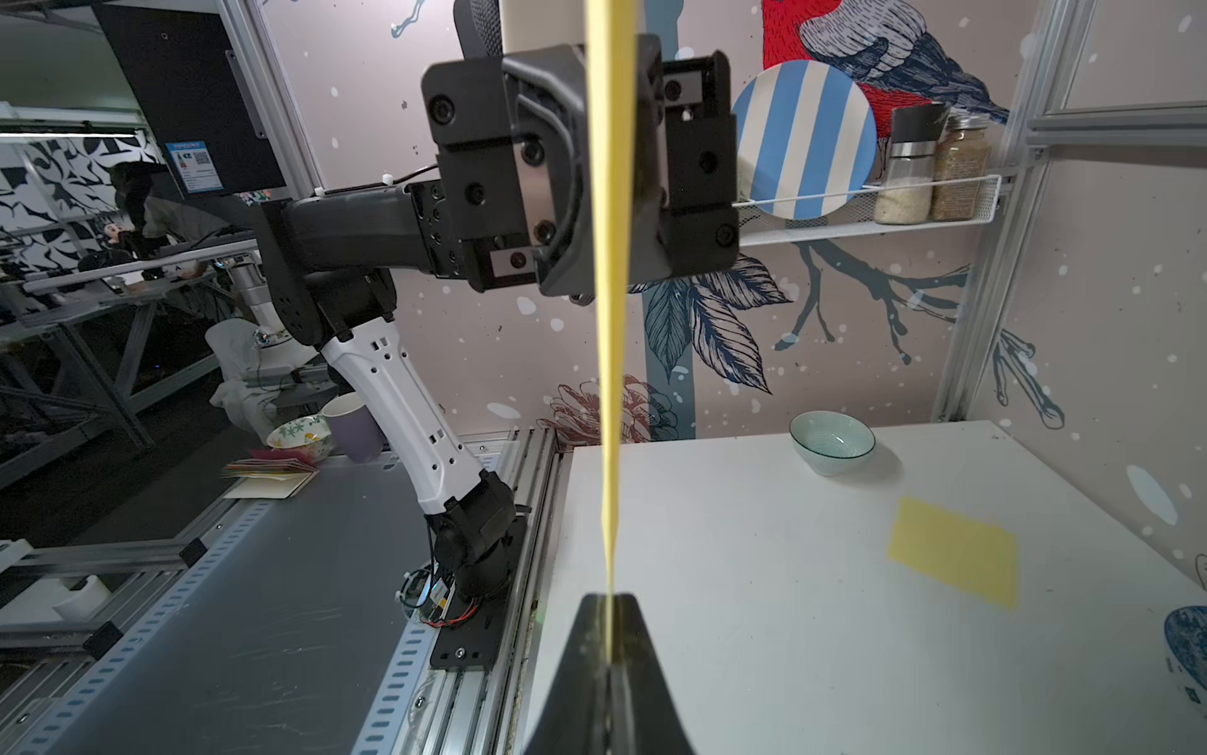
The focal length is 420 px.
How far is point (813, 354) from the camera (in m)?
0.75
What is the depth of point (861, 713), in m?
0.38
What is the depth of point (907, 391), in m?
0.77
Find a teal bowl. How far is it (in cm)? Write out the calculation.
Pixel: (830, 440)
Endpoints: (806, 412), (857, 466)
Apparent span = √((857 − 806)² + (466 − 412)²) = 74 px
Real span ≈ 11.4 cm
Distance = focal length × real span ÷ apparent span = 420 × 11.4 ÷ 74 = 64.7 cm
